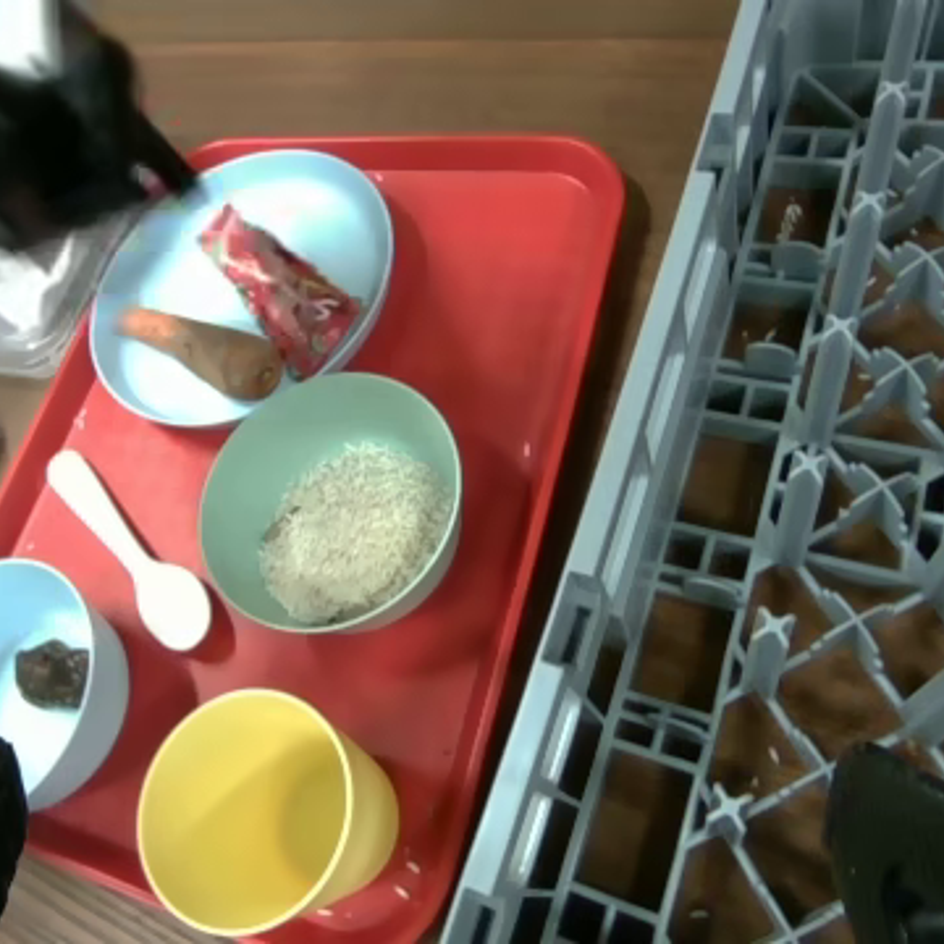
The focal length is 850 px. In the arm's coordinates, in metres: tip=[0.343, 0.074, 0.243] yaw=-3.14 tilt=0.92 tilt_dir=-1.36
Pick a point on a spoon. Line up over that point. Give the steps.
Spoon: pixel (174, 604)
Going straight down, the gripper lands at: (604, 861)
Error right in the picture ≈ -0.192 m
Error up in the picture ≈ 0.111 m
Picture right, in the arm's axes = (cos(yaw), sin(yaw)) = (cos(-3.14), sin(-3.14)) = (-1.000, -0.002)
Picture up, in the arm's axes = (-sin(yaw), cos(yaw)) = (0.002, -1.000)
Move = error right × picture right + error up × picture up = -0.192 × (-1.000, -0.002) + 0.111 × (0.002, -1.000) = (0.192, -0.111) m
New position = tip + move = (0.343, 0.074) + (0.192, -0.111) = (0.535, -0.037) m
Length of the move = √(0.192² + (-0.111)²) = 0.222 m
Lined up before moving (within 0.02 m)? 0.222 ≥ 0.02, so no
